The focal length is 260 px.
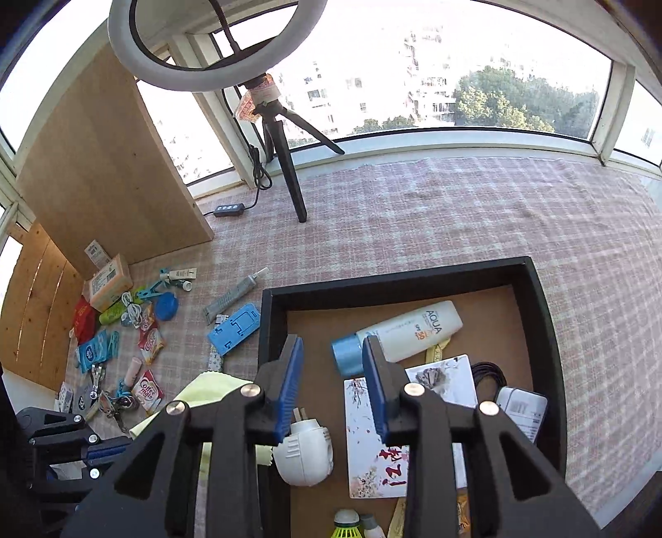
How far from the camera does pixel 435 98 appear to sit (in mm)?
349

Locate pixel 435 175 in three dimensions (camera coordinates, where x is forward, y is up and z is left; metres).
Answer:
(0.369, 0.164, -0.169)

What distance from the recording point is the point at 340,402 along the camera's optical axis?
0.817ft

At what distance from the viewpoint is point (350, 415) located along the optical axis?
0.670 ft

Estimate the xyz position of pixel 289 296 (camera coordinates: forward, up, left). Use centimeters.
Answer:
(28.3, -2.3, 4.8)

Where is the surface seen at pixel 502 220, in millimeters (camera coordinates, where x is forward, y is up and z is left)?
(310, 82, -252)

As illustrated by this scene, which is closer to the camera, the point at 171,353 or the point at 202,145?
the point at 171,353

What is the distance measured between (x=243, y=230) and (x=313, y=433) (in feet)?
1.08

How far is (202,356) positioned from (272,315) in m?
0.14

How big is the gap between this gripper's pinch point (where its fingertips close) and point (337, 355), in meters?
0.12

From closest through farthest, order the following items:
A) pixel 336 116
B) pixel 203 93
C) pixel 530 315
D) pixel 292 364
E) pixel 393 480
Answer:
pixel 292 364, pixel 393 480, pixel 530 315, pixel 203 93, pixel 336 116

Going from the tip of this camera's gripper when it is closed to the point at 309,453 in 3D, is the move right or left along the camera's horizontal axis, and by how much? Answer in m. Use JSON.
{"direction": "left", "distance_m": 0.021}

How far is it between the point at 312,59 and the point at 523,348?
0.50 metres

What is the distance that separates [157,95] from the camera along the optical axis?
0.946 ft

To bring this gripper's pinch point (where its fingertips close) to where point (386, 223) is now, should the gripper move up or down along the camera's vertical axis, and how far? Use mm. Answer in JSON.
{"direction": "up", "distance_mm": 111}

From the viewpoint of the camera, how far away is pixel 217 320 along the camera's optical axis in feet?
1.06

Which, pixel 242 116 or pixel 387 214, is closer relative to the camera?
pixel 242 116

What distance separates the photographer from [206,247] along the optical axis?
40.8 centimetres

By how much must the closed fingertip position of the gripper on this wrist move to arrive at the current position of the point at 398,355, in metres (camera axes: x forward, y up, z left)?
(0.109, -0.042, -0.065)

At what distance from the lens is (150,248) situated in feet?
1.36

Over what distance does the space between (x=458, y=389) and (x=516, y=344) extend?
12.0 cm

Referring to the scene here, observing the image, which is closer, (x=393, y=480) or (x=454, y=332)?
(x=393, y=480)

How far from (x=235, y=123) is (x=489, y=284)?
17.26 inches

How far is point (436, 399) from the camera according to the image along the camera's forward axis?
7.2cm

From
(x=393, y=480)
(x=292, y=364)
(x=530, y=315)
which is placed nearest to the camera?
(x=292, y=364)

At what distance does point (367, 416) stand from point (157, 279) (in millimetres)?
432

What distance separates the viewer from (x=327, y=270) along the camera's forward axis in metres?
0.33
